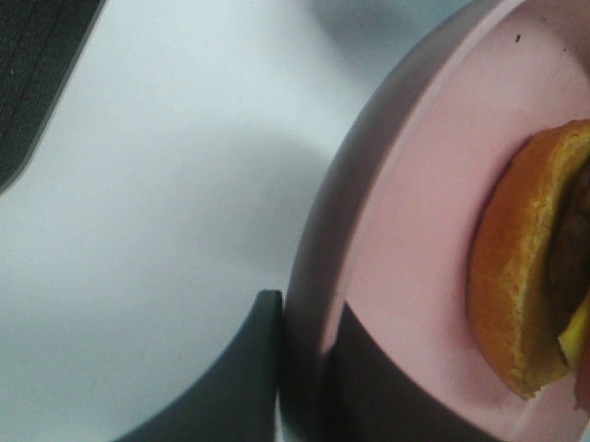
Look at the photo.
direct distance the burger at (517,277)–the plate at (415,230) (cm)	3.7
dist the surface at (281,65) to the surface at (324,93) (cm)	4.1
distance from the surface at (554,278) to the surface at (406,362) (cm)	5.5
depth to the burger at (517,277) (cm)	15.1
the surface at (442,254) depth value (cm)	16.0
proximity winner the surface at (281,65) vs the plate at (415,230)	plate at (415,230)
